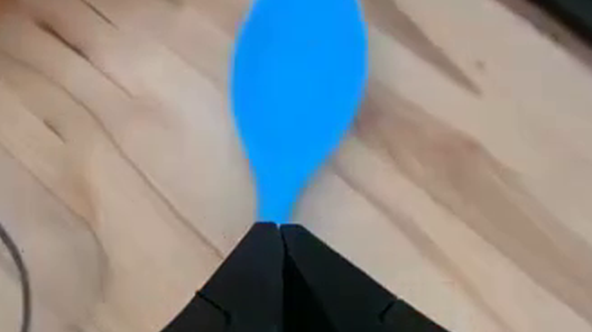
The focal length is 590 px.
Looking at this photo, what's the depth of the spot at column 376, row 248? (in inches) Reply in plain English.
The camera sees the spot at column 376, row 248 at a depth of 10.5 in.
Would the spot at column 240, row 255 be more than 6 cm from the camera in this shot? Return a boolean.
true
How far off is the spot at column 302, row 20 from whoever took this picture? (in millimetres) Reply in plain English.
The range from the camera to the spot at column 302, row 20 is 260 mm.
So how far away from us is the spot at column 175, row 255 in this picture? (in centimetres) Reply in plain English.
The distance between the lens and the spot at column 175, row 255 is 26.4 cm.
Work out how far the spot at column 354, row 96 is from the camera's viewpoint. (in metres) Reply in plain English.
The range from the camera to the spot at column 354, row 96 is 0.256 m.
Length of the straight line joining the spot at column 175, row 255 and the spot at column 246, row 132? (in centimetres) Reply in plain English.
The distance of the spot at column 175, row 255 from the spot at column 246, row 132 is about 6.4 cm.
